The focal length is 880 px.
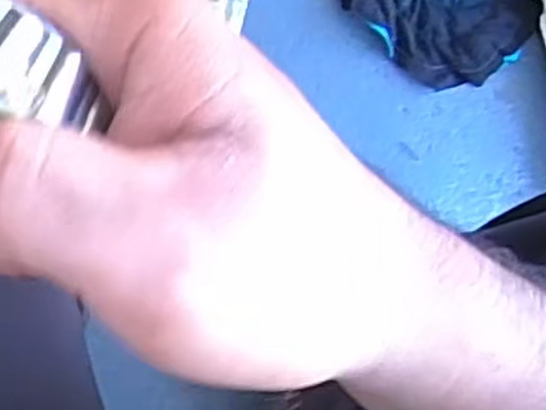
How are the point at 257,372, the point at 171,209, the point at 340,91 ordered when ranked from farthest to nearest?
the point at 340,91, the point at 257,372, the point at 171,209

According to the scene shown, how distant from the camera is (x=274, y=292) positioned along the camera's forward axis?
6.49 inches

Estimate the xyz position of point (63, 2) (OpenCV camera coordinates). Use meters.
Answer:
(-0.040, -0.039, 0.166)

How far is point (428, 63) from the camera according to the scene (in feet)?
2.65

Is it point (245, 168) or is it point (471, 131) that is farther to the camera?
point (471, 131)

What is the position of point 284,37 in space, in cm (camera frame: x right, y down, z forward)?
(1.0, -14.7, 76.8)

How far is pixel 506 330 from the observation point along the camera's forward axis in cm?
19.6

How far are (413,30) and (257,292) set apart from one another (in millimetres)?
677

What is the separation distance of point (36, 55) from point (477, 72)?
70.1cm

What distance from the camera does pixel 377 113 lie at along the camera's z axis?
786 millimetres

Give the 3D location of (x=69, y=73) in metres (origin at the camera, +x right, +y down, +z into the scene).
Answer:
(-0.039, -0.025, 0.165)

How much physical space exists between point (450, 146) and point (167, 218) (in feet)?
2.30

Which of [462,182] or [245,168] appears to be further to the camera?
[462,182]

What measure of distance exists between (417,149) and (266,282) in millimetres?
656

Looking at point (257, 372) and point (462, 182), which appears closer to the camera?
point (257, 372)

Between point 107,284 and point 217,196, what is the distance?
0.02 m

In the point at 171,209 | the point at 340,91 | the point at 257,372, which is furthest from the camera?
the point at 340,91

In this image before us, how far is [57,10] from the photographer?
16.6 cm

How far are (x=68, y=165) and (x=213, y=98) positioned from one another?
3.1cm

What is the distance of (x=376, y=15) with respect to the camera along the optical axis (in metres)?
0.79

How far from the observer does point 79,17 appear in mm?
166

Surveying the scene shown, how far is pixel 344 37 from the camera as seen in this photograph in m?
0.77

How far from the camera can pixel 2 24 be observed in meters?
0.16
